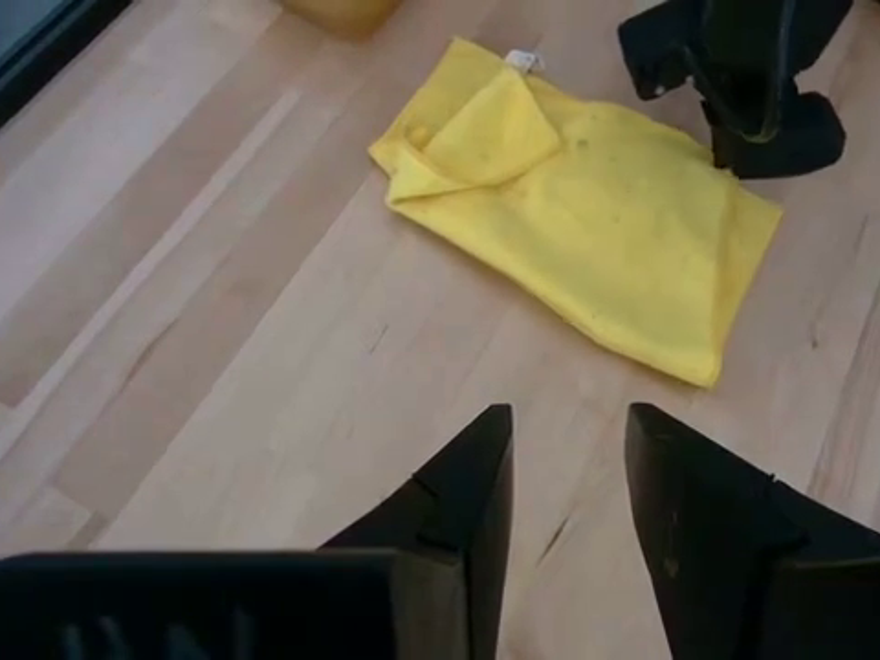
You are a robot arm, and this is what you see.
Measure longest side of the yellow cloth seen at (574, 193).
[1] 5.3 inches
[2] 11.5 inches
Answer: 2
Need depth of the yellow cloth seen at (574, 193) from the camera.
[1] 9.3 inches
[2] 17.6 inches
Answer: 2
